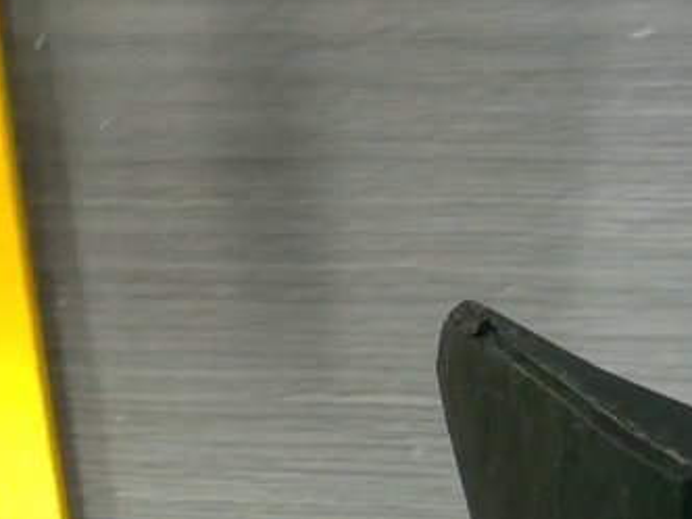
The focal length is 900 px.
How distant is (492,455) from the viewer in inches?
5.13

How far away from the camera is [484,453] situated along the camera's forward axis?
0.440ft

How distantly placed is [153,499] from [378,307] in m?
0.081

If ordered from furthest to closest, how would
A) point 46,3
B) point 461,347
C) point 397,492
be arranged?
point 397,492 → point 46,3 → point 461,347

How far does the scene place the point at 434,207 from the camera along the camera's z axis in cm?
23.8

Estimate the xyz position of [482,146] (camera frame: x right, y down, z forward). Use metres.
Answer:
(0.033, -0.029, 0.236)

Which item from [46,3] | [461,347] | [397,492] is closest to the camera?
[461,347]

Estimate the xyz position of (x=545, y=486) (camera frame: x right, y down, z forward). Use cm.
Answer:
(2.3, 2.7, 11.3)

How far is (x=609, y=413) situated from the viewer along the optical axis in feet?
0.331

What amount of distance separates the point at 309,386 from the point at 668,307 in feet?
0.304

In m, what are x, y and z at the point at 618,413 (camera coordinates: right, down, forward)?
(0.028, 0.016, 0.101)

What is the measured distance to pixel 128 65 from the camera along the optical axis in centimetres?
22.8

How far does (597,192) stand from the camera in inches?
9.43

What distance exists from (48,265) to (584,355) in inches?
5.58

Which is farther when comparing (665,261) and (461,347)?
(665,261)

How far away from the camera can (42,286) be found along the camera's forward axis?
9.29 inches

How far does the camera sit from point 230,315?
24.0 centimetres

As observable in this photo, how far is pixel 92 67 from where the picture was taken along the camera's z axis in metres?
0.228

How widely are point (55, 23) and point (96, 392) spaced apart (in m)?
0.100

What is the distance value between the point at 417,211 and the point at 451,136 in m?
0.021

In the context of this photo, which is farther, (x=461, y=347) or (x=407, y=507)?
(x=407, y=507)

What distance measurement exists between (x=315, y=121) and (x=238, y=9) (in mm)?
35

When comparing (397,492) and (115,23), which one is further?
(397,492)
